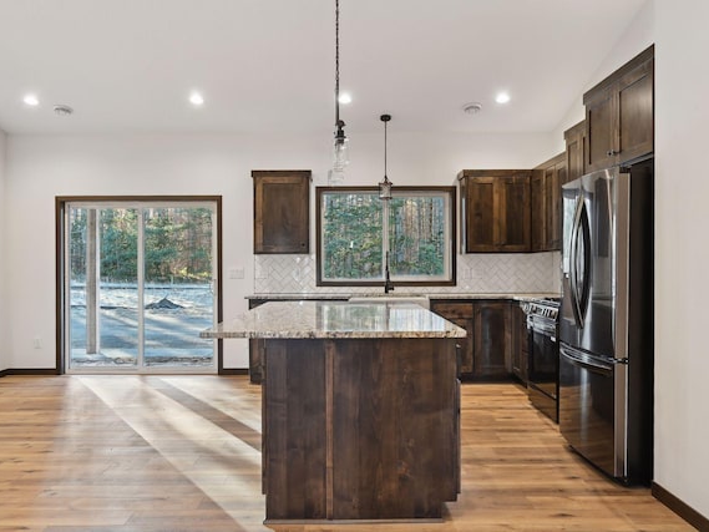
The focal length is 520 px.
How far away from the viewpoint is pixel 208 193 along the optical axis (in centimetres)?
562

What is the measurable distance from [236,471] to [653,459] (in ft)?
7.47

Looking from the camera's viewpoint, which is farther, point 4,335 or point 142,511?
point 4,335

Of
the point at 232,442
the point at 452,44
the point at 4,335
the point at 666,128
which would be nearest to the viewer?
the point at 666,128

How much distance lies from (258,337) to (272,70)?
10.3 feet

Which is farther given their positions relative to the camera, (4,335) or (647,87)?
(4,335)

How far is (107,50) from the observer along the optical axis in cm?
425

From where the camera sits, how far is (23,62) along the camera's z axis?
442 centimetres

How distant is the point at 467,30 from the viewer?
4003 mm

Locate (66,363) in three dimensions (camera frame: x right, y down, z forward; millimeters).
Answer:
(-3178, 1073, 5691)

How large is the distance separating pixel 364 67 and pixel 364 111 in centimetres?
74

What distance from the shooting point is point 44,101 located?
4.99m

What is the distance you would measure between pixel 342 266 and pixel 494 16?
290 cm

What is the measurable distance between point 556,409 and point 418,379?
1959 millimetres

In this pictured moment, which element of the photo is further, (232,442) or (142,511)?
(232,442)

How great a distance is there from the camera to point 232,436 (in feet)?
11.7

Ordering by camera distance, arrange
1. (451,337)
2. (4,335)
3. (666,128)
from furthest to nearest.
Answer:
1. (4,335)
2. (666,128)
3. (451,337)

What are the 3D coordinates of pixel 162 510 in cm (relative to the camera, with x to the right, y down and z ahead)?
(-93, 118, 249)

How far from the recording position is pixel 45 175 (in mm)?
5648

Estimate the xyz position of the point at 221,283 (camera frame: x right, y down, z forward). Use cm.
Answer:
(-145, 19, 560)

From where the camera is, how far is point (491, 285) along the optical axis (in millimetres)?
5619

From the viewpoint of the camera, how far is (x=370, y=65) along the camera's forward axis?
4.41 m

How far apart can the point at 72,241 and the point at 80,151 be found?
3.25ft
